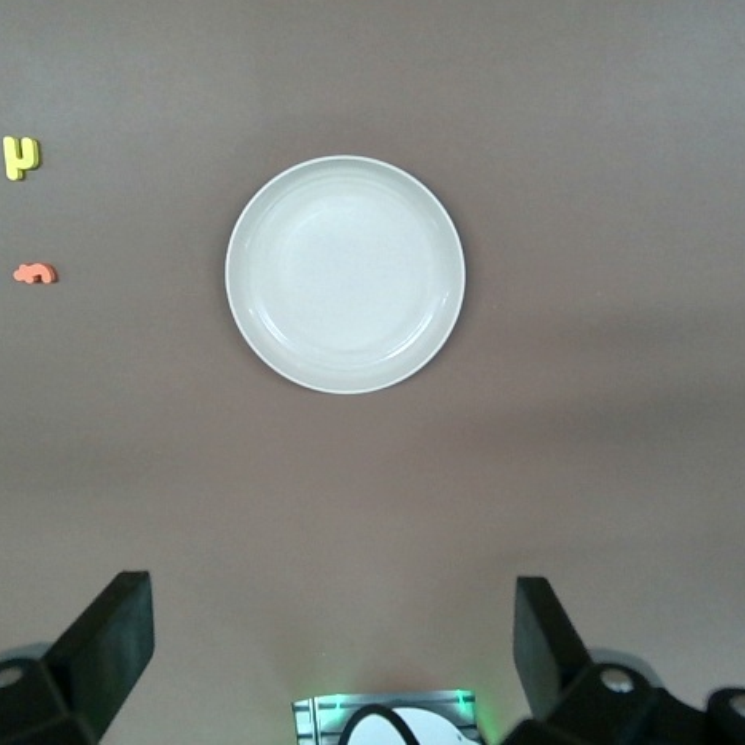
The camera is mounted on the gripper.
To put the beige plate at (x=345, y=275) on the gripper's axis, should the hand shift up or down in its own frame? up
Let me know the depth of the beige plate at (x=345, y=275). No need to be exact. approx. 53 cm
